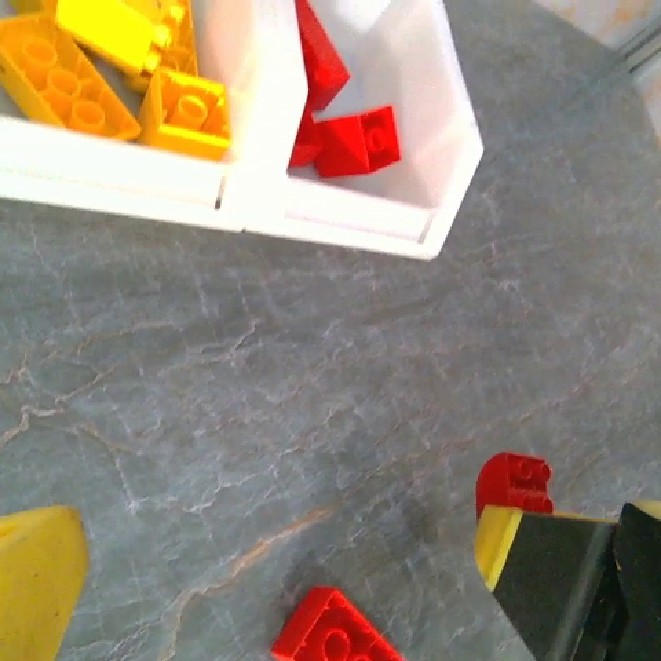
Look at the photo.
What's the straight-line gap from fingertip to the red lego seen at (514, 481)? Reply in plain English.
It measures 18 centimeters.

